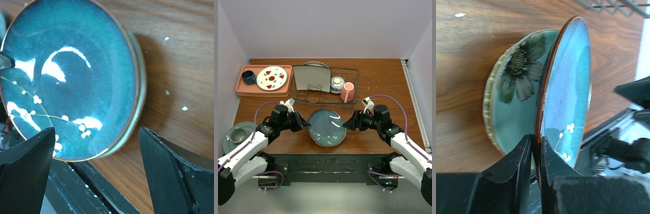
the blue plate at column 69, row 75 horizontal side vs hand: left
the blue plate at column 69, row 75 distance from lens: 10 inches
